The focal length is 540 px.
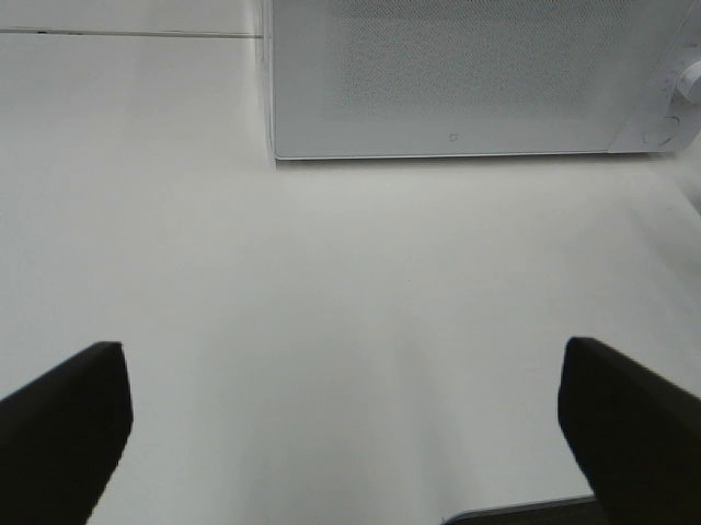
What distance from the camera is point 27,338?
392 millimetres

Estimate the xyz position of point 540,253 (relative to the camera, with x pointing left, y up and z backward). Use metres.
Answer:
(-0.171, -0.013, -0.482)

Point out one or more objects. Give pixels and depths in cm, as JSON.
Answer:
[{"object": "microwave", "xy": [460, 77], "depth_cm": 46.4}]

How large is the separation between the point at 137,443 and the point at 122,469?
0.68 inches

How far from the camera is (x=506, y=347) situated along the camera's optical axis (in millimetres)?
420

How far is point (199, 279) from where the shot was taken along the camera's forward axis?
0.436m

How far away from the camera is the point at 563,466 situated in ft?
1.206

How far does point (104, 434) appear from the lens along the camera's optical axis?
108mm

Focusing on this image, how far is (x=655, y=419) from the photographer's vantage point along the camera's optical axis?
89 millimetres

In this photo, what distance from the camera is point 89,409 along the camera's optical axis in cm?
10.2

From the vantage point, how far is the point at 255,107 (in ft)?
1.889

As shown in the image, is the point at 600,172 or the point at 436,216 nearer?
the point at 436,216

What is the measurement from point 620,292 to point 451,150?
7.73 inches

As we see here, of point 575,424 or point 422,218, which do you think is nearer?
point 575,424

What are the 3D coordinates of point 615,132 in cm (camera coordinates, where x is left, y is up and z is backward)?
(-26.2, 10.4, -53.6)

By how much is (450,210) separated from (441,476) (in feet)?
0.780

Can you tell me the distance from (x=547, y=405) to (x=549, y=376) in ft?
0.076

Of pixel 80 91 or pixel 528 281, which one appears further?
pixel 80 91
